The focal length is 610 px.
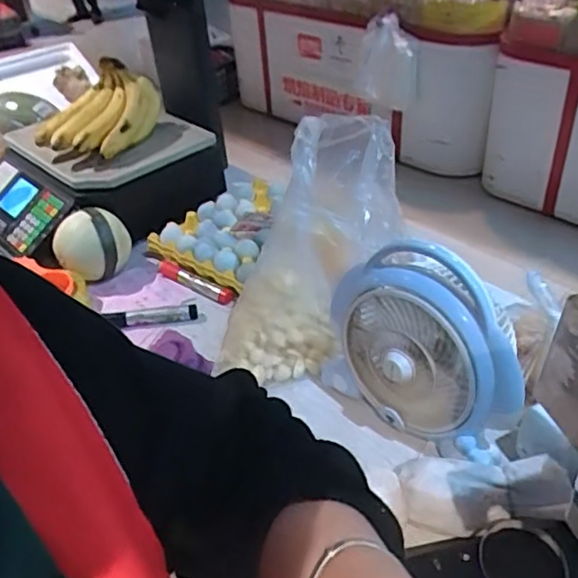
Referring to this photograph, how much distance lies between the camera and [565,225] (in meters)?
2.29

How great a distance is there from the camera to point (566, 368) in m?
0.38

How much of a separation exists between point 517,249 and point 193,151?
5.942 feet

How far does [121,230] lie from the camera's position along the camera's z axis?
110.3 centimetres

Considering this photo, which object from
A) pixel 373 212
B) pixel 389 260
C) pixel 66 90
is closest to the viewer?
pixel 389 260

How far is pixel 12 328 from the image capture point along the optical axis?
22.0 cm

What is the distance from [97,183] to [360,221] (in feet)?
1.71

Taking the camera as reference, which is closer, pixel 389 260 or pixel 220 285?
pixel 389 260

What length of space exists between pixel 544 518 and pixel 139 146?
0.95 m

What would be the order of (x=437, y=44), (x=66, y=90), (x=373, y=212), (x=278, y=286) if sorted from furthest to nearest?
(x=437, y=44)
(x=66, y=90)
(x=278, y=286)
(x=373, y=212)

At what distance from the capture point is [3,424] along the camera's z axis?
210 millimetres

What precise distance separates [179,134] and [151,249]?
25.7cm

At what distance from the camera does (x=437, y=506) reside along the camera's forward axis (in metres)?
0.63

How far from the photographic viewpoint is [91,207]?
105.2cm

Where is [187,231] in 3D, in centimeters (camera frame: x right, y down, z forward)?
(-19.1, -10.9, 114.1)

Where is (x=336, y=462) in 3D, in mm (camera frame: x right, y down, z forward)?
(26, 96, 335)

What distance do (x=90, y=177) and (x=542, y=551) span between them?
924 millimetres

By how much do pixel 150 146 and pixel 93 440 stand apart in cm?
103.4

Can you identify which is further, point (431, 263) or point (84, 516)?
point (431, 263)

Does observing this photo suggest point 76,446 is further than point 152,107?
No

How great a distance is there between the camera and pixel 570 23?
60.58 inches

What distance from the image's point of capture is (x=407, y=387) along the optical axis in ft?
2.32

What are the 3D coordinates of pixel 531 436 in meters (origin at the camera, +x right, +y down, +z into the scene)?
(0.279, 0.169, 0.701)
